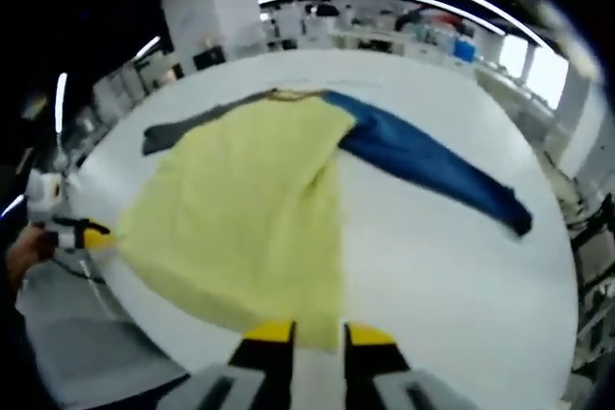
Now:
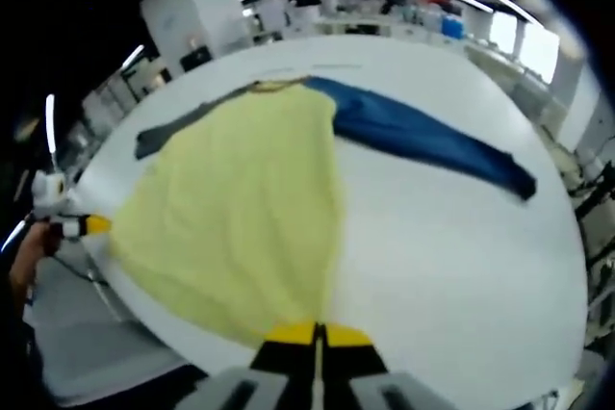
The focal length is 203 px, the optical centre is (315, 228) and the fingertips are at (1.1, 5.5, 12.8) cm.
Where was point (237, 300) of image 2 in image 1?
[249, 300]
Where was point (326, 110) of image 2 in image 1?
[342, 125]
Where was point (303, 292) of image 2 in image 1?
[312, 297]
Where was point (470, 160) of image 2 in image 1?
[471, 190]
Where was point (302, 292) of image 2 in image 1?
[311, 297]
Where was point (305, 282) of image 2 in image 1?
[314, 289]
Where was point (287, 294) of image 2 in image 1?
[297, 298]
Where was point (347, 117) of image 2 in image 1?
[360, 134]
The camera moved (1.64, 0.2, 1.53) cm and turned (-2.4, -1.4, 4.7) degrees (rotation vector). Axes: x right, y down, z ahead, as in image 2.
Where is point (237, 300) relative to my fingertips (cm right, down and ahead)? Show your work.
Match in image 1: (249, 300)
Lens distortion: too large to triangulate
Depth ≈ 13.6 cm
Right of the camera ≈ -5.8 cm
Down from the camera ≈ 5.4 cm
Offset = (right, down, depth) - fingertips = (-5.8, 5.4, 13.6) - (1.1, 5.5, 12.8) = (-6.9, -0.1, 0.8) cm
Would closing now pinch that exact spot? no
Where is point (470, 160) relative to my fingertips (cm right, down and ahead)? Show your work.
Match in image 1: (471, 190)
Lens distortion: too large to triangulate
Depth ≈ 17.9 cm
Right of the camera ≈ 18.3 cm
Down from the camera ≈ -8.1 cm
Offset = (right, down, depth) - fingertips = (18.3, -8.1, 17.9) - (1.1, 5.5, 12.8) = (17.2, -13.6, 5.1) cm
Would closing now pinch that exact spot? no
